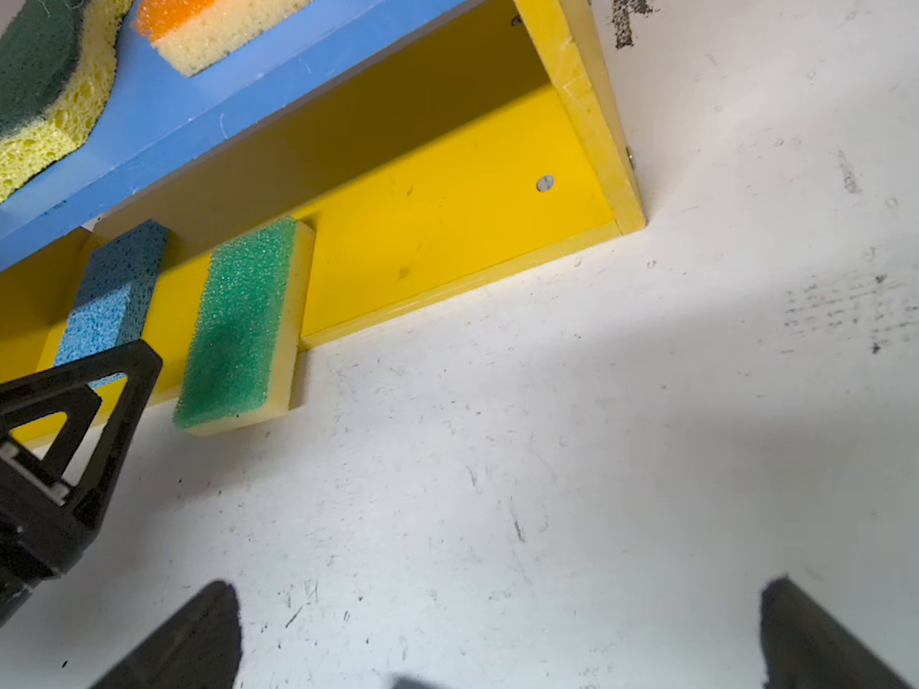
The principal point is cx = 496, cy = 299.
<question>In millimetres, how far is the bright green sponge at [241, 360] from the fingertips along x, y and z, given camera axes x right, y down, z forward? Positive values mean it lies in that axis's positive direction from the fingertips.</question>
<answer>(-143, -17, 204)</answer>
